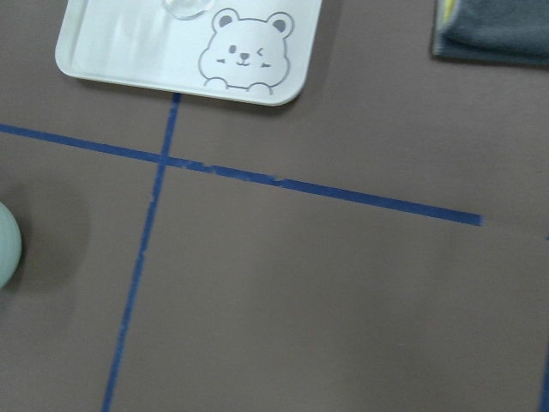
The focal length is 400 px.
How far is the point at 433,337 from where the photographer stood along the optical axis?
1.162ft

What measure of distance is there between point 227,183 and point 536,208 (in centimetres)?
29.1

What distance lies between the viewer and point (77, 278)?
45.2 cm

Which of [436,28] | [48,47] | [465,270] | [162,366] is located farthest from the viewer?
[48,47]

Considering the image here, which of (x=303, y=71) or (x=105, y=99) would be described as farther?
(x=105, y=99)

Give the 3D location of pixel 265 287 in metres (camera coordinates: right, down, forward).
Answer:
(-0.009, 0.084, 0.399)

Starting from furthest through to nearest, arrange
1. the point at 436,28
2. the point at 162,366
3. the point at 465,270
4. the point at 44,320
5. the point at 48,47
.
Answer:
the point at 48,47 → the point at 44,320 → the point at 162,366 → the point at 436,28 → the point at 465,270

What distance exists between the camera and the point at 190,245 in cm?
42.4

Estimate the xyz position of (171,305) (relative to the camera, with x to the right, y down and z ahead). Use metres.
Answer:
(-0.109, 0.108, 0.420)

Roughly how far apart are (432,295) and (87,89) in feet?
1.480

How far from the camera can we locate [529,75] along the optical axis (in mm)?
361

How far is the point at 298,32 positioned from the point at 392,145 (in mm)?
157

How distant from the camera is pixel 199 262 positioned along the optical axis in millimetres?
419

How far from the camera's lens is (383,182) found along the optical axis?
382mm

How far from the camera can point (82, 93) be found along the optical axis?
483 mm

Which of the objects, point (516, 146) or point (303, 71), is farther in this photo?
point (303, 71)

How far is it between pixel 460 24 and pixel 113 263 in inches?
17.04

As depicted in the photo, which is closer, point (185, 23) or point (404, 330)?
point (404, 330)

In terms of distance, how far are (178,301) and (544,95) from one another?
0.405 meters

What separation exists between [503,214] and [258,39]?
0.988 ft

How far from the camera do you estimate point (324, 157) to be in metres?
0.400

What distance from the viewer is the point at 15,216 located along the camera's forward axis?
1.576 feet

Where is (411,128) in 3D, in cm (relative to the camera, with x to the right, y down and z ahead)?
(13.2, -7.3, 38.1)
